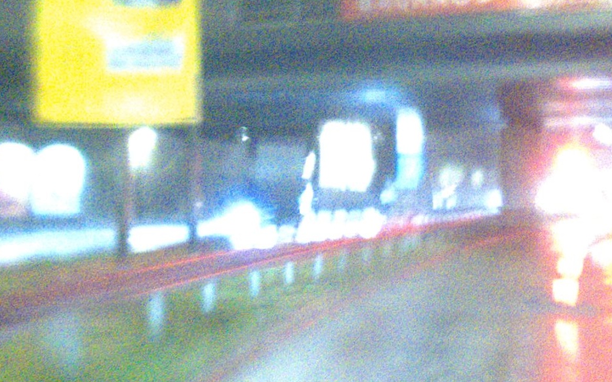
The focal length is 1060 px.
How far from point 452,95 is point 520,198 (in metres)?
24.0

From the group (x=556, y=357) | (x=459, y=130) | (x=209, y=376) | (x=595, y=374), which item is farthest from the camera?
(x=459, y=130)

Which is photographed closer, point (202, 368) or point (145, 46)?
point (202, 368)

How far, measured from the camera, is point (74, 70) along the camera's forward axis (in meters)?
16.0

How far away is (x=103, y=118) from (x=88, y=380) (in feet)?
26.3

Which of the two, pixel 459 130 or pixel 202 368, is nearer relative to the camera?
pixel 202 368

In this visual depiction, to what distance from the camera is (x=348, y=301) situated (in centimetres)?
1528

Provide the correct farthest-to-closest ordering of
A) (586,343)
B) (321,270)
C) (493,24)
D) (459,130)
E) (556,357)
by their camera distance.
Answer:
(493,24) > (459,130) > (321,270) > (586,343) > (556,357)

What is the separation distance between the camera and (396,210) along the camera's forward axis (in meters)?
29.4

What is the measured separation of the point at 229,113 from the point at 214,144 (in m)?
0.48

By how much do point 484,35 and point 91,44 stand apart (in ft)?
58.3

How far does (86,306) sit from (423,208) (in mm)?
21795

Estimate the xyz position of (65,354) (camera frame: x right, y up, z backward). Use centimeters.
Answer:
(-212, -139, -976)

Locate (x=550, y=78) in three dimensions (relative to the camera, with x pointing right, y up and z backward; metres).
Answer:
(7.60, 3.36, -32.52)

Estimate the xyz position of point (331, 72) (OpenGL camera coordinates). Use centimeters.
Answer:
(88, 387, -3640)

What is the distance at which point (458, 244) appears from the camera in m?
29.2

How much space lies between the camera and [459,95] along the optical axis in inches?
1141

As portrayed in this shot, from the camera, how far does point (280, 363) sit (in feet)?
32.7

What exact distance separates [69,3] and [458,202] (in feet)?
50.8

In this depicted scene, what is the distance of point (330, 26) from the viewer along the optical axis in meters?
34.3

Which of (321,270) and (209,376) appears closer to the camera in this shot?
(209,376)

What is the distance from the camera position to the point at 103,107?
52.2ft

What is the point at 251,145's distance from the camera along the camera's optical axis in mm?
15767
